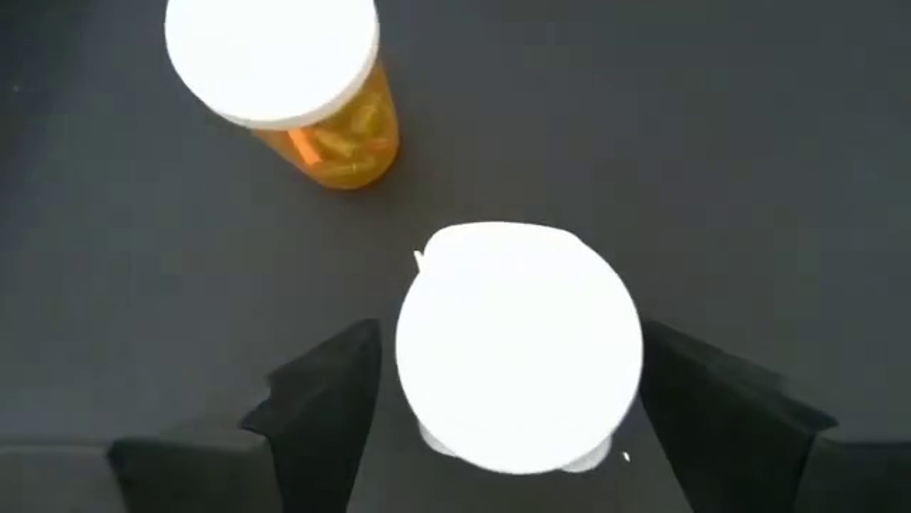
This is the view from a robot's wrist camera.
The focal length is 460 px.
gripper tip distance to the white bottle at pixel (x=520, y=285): 2.9 cm
